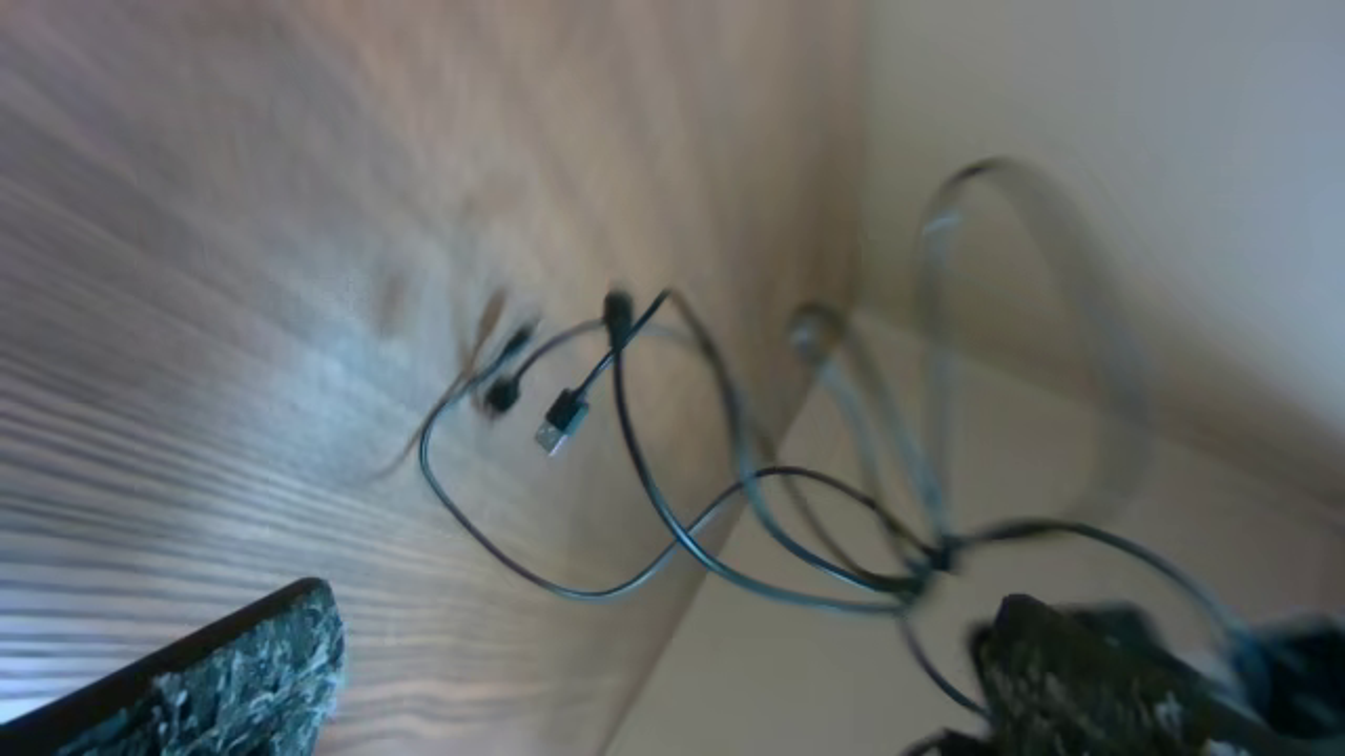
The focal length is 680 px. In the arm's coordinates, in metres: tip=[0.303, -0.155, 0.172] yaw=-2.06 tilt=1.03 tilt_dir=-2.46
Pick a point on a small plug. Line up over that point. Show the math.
Small plug: at (568, 412)
Going straight down, the gripper lands at: (35, 214)
Error right in the image ≈ 0.164 m
Error up in the image ≈ -0.223 m
Image right, in the arm's axes = (cos(yaw), sin(yaw)) = (cos(-2.06), sin(-2.06)) = (-0.470, -0.883)
Image up, in the arm's axes = (-sin(yaw), cos(yaw)) = (0.883, -0.470)
Move = error right × image right + error up × image up = 0.164 × (-0.470, -0.883) + (-0.223) × (0.883, -0.470) = (-0.274, -0.040) m
Target = tip + move = (0.303, -0.155) + (-0.274, -0.040) = (0.029, -0.195) m
Distance to move = √((-0.274)² + (-0.040)²) = 0.277 m
Lined up before moving (within 0.02 m)? 0.277 ≥ 0.02, so no
